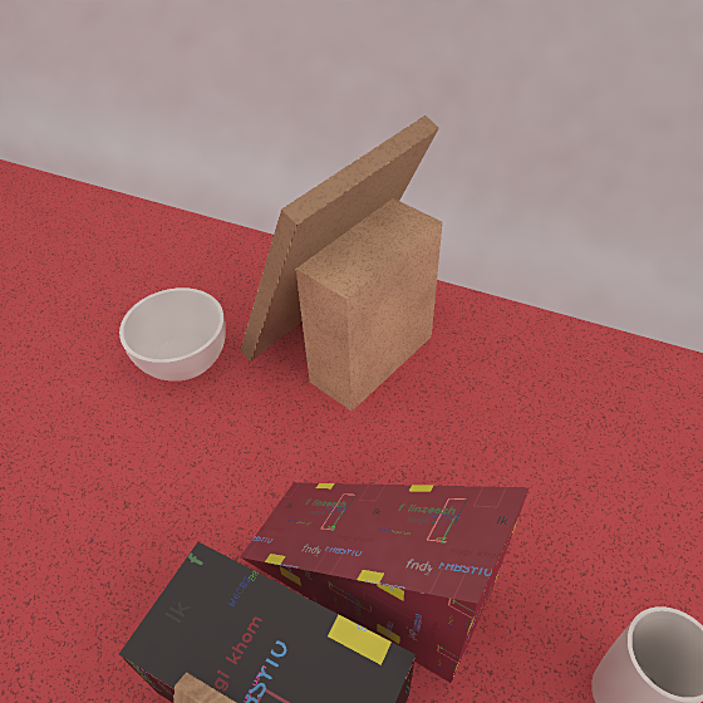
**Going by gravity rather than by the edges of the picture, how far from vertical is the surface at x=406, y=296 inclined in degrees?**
Roughly 0°.

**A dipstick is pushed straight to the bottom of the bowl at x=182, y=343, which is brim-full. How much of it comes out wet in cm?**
Roughly 4.1 cm.

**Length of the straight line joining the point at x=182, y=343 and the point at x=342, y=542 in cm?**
Roughly 26.7 cm.

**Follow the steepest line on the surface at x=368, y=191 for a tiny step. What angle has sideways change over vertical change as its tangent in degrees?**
Roughly 23°.

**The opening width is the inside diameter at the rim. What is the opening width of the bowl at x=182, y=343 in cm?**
Roughly 7.9 cm.

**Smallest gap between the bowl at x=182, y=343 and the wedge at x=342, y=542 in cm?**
Roughly 12.5 cm.

